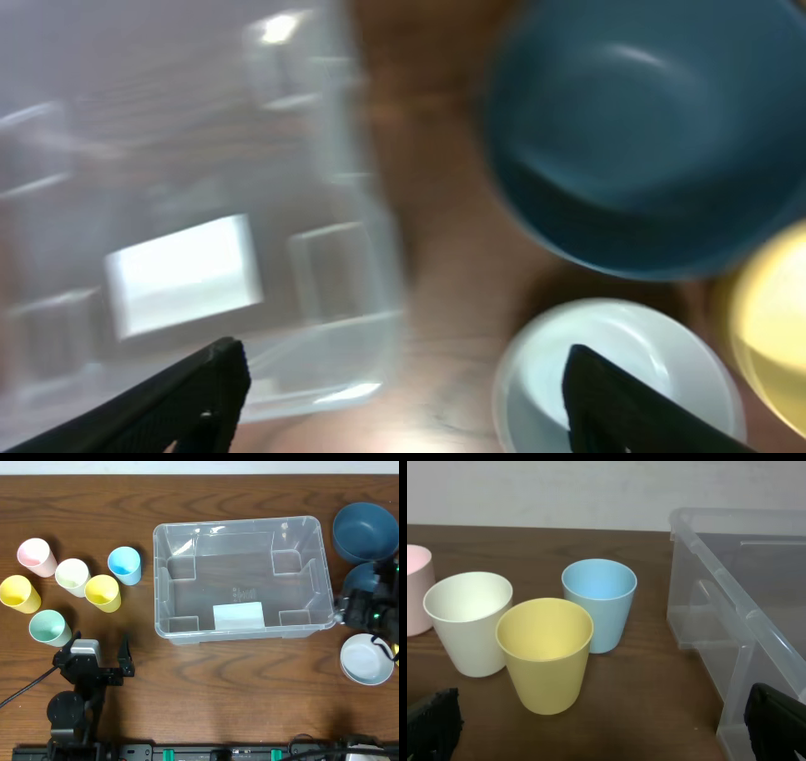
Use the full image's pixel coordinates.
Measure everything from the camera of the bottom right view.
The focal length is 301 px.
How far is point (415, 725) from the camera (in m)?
0.073
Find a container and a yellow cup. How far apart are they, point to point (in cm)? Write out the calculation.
Container: at (780, 613), depth ≈ 40.1 cm
Yellow cup: at (545, 650), depth ≈ 29.0 cm
Gap in the image plane ≈ 29.7 cm
Depth gap = 40.1 - 29.0 = 11.1 cm
Straight-line distance = √(gap in the image plane² + depth gap²) = √(29.7² + 11.1²) = 31.7 cm
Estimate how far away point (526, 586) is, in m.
0.435
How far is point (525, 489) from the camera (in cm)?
55.7
